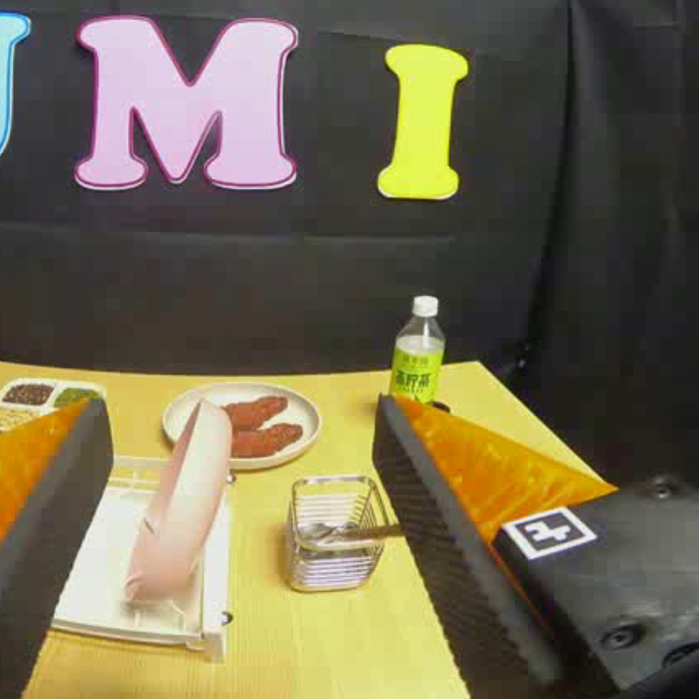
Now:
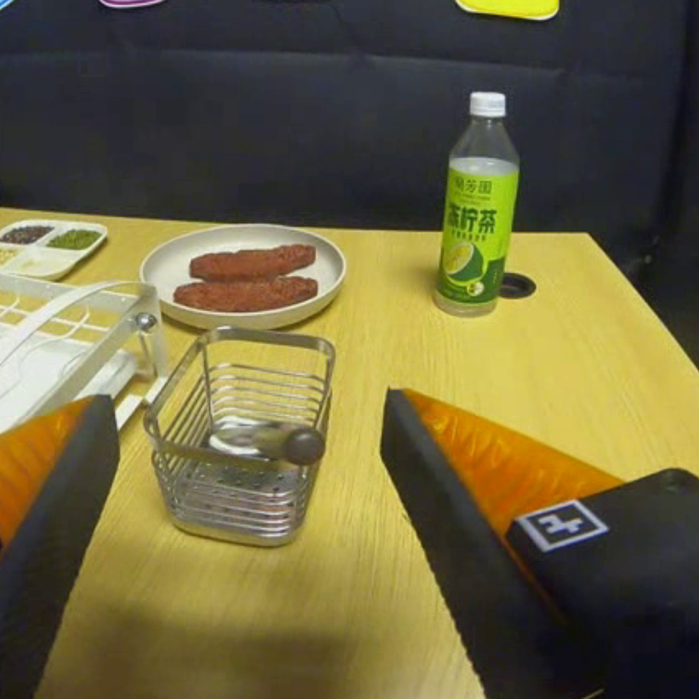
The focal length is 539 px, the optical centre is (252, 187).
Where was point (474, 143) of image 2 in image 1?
[413, 329]
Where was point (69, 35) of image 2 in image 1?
[38, 203]
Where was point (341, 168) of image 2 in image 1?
[280, 324]
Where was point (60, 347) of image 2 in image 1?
[130, 504]
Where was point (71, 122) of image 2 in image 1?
[42, 284]
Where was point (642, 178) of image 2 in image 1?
[515, 308]
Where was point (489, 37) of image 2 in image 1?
[400, 213]
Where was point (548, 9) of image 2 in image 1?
[449, 189]
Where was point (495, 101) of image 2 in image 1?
[431, 304]
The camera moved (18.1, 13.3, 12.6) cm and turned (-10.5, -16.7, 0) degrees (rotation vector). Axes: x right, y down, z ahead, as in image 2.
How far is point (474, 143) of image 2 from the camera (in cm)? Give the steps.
Match in image 1: (413, 329)
Lens distortion: too large to triangulate
Estimated depth ≈ 40.7 cm
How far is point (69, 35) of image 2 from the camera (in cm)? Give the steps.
Match in image 1: (38, 203)
Lens distortion: too large to triangulate
Estimated depth ≈ 72.5 cm
